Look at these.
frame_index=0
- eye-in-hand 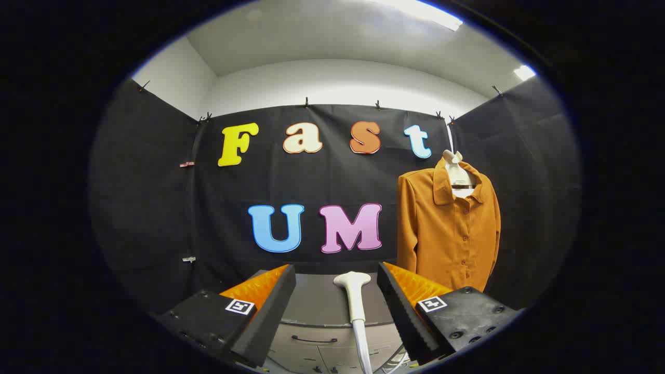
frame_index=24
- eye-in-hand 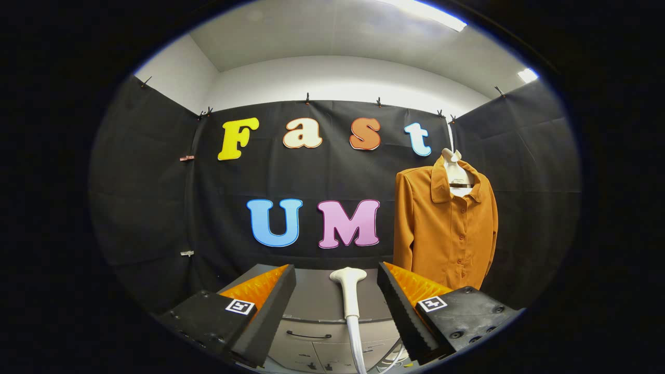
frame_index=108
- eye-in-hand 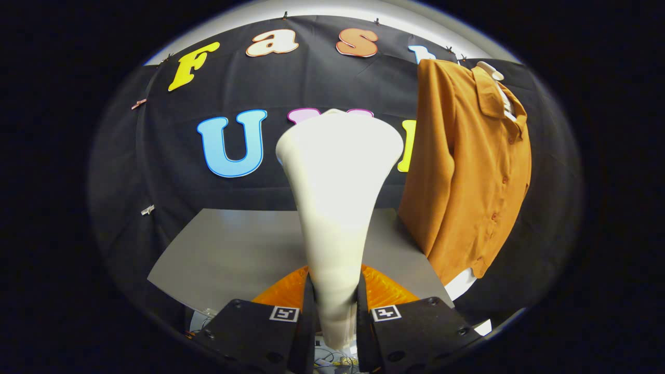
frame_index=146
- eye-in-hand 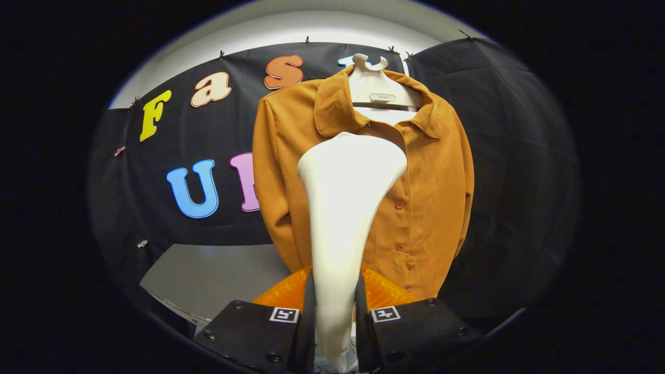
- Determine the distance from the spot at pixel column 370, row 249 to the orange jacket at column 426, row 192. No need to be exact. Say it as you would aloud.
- One hundred forty-eight millimetres.
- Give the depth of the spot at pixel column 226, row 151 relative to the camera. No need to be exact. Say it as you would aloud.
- Six hundred thirty-two millimetres.
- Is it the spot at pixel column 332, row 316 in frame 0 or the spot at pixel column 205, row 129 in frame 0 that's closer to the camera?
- The spot at pixel column 332, row 316 in frame 0.
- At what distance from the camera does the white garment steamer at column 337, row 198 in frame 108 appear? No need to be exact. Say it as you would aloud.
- Ninety-three millimetres.
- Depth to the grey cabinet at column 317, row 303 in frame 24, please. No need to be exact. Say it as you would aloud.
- Three hundred forty-six millimetres.
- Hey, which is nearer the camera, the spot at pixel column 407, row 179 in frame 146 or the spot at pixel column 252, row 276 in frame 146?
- The spot at pixel column 407, row 179 in frame 146.
